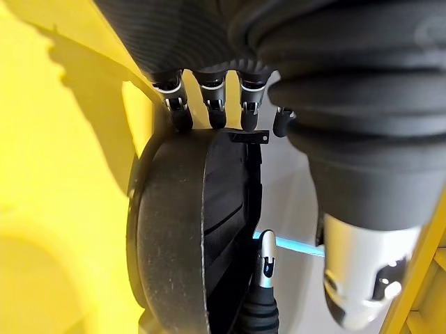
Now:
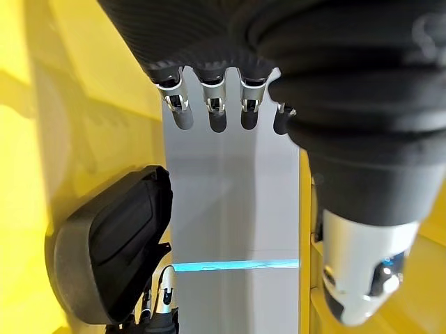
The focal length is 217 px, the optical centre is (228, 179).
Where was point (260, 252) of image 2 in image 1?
hidden
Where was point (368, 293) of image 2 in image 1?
on the gripper
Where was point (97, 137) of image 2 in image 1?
hidden
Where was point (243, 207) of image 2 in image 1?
hidden
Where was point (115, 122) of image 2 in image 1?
hidden
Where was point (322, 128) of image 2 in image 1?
on the gripper
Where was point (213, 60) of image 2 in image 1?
on the gripper
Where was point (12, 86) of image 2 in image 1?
out of view
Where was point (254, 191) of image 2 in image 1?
hidden
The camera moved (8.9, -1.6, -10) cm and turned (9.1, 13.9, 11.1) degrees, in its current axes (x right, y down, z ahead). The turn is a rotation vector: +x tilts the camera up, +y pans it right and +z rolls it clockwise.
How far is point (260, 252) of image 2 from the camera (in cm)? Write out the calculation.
In image 1: hidden, so can't triangulate
Depth by eye ≈ 71.5 cm
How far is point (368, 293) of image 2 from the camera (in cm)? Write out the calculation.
In image 1: it moves with the camera, so can't triangulate
Depth by eye ≈ 6.9 cm
